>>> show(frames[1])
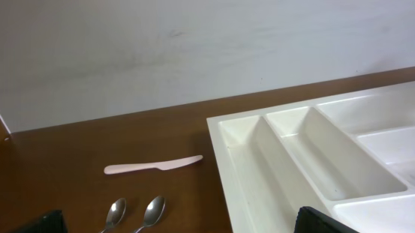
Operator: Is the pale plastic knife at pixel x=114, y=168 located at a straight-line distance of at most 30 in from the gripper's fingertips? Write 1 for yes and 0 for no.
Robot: 1
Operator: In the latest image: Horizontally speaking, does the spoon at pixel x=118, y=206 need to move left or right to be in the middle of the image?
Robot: Right
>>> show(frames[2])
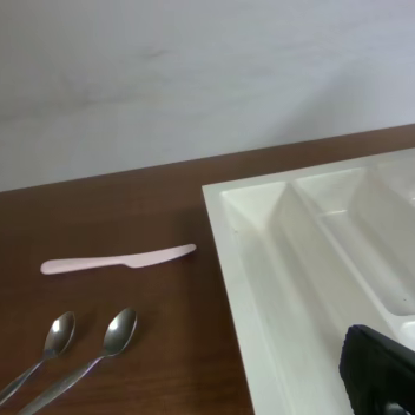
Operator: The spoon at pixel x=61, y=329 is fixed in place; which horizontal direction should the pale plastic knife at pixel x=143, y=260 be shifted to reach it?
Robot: Left
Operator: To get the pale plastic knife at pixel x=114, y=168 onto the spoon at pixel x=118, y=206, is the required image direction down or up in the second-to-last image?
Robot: Down
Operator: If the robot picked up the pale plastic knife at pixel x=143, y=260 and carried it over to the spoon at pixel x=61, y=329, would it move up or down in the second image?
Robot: Down
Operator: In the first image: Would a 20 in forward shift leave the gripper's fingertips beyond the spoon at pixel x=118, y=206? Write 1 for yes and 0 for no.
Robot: 1
